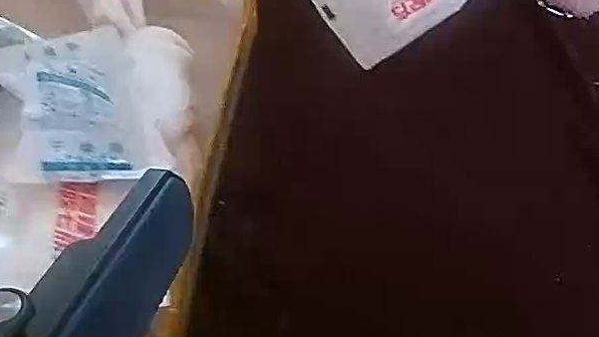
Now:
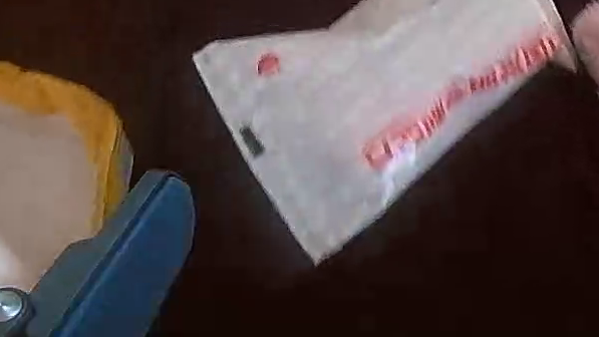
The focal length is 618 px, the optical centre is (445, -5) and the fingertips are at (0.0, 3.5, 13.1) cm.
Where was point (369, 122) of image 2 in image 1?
out of view
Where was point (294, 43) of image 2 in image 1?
out of view
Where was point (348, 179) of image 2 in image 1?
[384, 25]
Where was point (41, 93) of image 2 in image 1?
out of view
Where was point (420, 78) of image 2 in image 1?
out of view
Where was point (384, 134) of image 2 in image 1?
out of view
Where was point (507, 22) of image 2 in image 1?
out of view
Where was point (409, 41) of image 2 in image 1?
out of view
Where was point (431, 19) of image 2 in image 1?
out of view
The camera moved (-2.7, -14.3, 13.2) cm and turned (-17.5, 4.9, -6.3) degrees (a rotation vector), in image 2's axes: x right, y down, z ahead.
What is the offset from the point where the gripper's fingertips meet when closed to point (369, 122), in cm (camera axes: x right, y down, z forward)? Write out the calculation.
Match in image 1: out of view, so can't triangulate
Depth ≈ 18.4 cm
Right of the camera = (x − centre x) × depth / focal length = (369 − 445) × 18.4 / 618 = -2.3 cm
Down from the camera = (y − centre y) × depth / focal length = (122 − (-5)) × 18.4 / 618 = 3.8 cm
From the fingertips = (right, down, depth) − fingertips = (-2.3, 3.8, 18.4) − (0.0, 3.5, 13.1) = (-2.3, 0.3, 5.3) cm
Would the fingertips close on that exact spot? no
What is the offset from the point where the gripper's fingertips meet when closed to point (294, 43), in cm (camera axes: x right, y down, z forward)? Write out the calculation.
Match in image 1: out of view, so can't triangulate
Depth ≈ 18.8 cm
Right of the camera = (x − centre x) × depth / focal length = (294 − 445) × 18.8 / 618 = -4.6 cm
Down from the camera = (y − centre y) × depth / focal length = (43 − (-5)) × 18.8 / 618 = 1.5 cm
From the fingertips = (right, down, depth) − fingertips = (-4.6, 1.5, 18.8) − (0.0, 3.5, 13.1) = (-4.6, -2.0, 5.7) cm
Would the fingertips close on that exact spot? no
